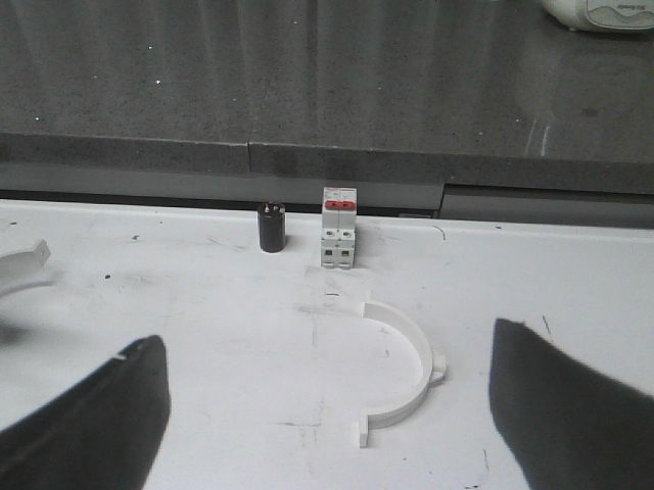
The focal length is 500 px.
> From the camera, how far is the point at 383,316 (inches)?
19.0 in
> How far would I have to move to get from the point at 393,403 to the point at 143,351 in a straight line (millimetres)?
330 mm
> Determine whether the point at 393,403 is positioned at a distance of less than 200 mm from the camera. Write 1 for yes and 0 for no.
0
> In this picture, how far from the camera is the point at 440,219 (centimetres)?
61.3 cm
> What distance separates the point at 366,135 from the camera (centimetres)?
57.2 cm
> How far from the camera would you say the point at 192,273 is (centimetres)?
53.1 cm
